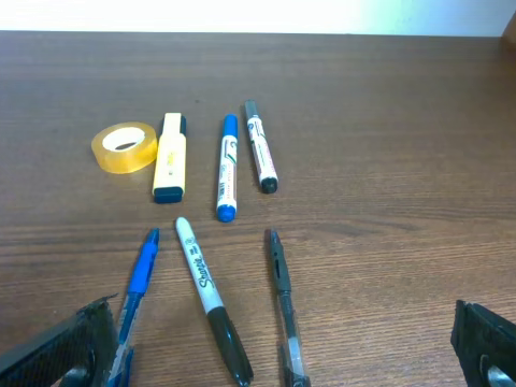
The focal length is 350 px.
If the blue marker seen at (142,274) slid into the blue-capped marker seen at (228,155), which way would the blue-capped marker seen at (228,155) get knocked from the camera's view, right or left?
right
Which way would a fan aimed from the blue marker seen at (142,274) at the blue-capped marker seen at (228,155) push the air, right or left as seen by the camera?
right
